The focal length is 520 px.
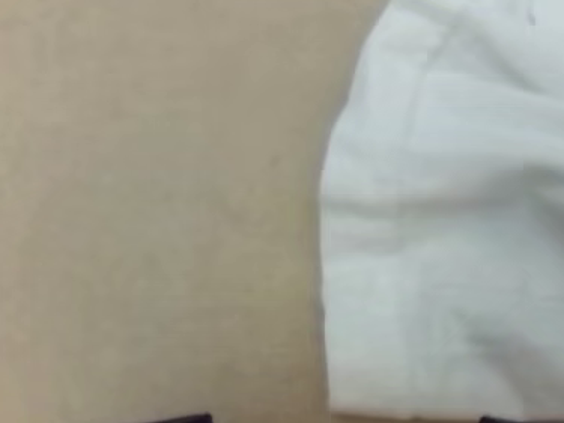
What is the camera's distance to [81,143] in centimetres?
16.5

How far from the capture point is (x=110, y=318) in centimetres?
14.5

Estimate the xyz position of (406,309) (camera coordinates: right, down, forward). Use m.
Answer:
(0.033, 0.026, 0.135)

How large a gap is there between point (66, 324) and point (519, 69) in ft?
0.54

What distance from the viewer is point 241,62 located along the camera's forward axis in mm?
167

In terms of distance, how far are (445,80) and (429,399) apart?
0.315 feet

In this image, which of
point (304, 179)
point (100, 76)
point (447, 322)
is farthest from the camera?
point (100, 76)

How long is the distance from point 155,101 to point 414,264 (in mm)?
97

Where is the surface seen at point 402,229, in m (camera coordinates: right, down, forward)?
(0.033, 0.005, 0.141)

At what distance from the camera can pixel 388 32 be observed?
0.542 feet

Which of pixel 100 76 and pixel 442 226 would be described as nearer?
pixel 442 226

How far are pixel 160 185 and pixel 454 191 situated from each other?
0.285 ft

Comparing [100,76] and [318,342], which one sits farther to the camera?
[100,76]

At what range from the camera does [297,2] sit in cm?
17.4

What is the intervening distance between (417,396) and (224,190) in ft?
0.26

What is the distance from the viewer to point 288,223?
14.8 centimetres

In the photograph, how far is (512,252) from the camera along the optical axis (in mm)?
136

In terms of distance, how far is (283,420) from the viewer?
13.1 centimetres

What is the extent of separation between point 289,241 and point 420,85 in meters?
0.06

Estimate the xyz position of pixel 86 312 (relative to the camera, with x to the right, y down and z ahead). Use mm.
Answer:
(-59, 28, 147)

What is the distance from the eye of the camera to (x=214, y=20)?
175 mm

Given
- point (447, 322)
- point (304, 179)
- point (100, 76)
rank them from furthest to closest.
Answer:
point (100, 76)
point (304, 179)
point (447, 322)

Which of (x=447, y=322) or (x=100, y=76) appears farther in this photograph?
(x=100, y=76)
